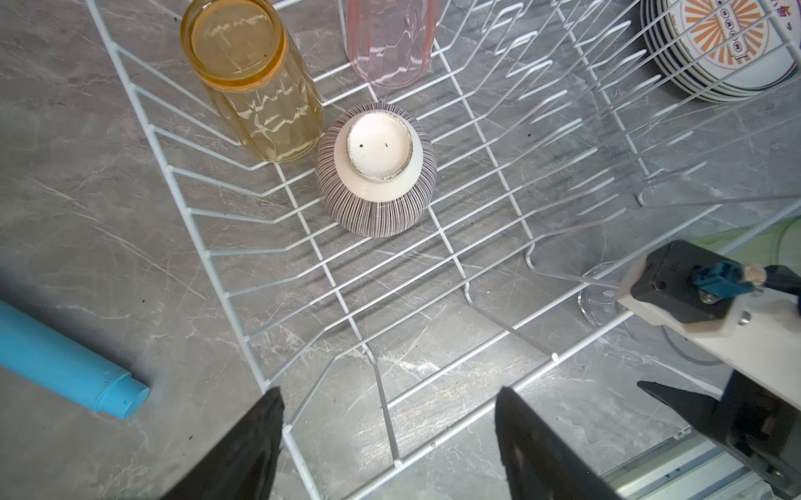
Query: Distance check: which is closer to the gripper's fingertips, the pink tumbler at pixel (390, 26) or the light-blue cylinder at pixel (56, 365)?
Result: pink tumbler
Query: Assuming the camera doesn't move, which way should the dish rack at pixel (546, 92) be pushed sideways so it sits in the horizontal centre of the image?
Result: left
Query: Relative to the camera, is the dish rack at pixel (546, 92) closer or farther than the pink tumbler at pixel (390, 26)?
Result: farther
